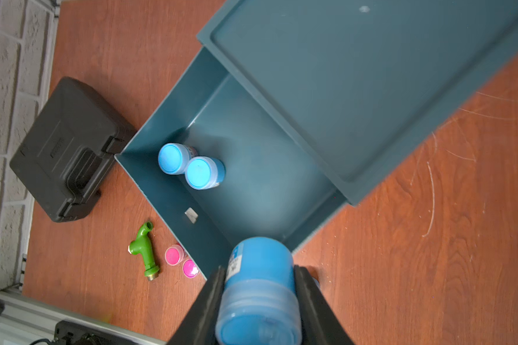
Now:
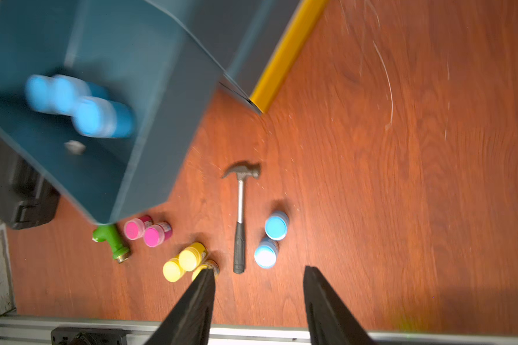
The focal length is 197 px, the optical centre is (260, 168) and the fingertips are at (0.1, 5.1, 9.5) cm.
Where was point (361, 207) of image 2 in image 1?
[386, 296]
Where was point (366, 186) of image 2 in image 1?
[395, 280]
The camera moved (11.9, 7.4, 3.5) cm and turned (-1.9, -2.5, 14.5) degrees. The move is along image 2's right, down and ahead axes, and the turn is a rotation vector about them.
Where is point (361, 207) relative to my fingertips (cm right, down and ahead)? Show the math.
Same point in image 1: (386, 296)
Lens distortion: small
Without the rotation = (386, 296) rotated by (1.9, 2.5, -14.5) degrees = (424, 254)
Parallax in x = 424 - 361 = 63 px
Pixels from centre = 424 - 260 = 164 px
Depth = (focal length * move right - pixels from centre * move ahead) / parallax = (197 * 11.9 - 164 * 3.5) / 63 = (2344.3 - 574) / 63 = 1770.3 / 63 = 28.1 cm
Right of the camera ≈ 14.5 cm
Down from the camera ≈ 5.2 cm
Offset = (right, down, depth) - fingertips = (14.5, 5.2, 28.1) - (0.1, 5.1, 9.5) = (14.4, 0.1, 18.6) cm
Is that point where the fingertips would close? no
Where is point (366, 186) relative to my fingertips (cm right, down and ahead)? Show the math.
Same point in image 1: (395, 280)
Lens distortion: small
Without the rotation = (395, 280) rotated by (1.9, 2.5, -14.5) degrees = (429, 236)
Parallax in x = 429 - 366 = 63 px
Pixels from centre = 429 - 260 = 169 px
Depth = (focal length * move right - pixels from centre * move ahead) / parallax = (197 * 11.9 - 169 * 3.5) / 63 = (2344.3 - 591.5) / 63 = 1752.8 / 63 = 27.8 cm
Right of the camera ≈ 15.1 cm
Down from the camera ≈ 2.4 cm
Offset = (right, down, depth) - fingertips = (15.1, 2.4, 27.8) - (0.1, 5.1, 9.5) = (15.0, -2.7, 18.3) cm
Is that point where the fingertips would close? no
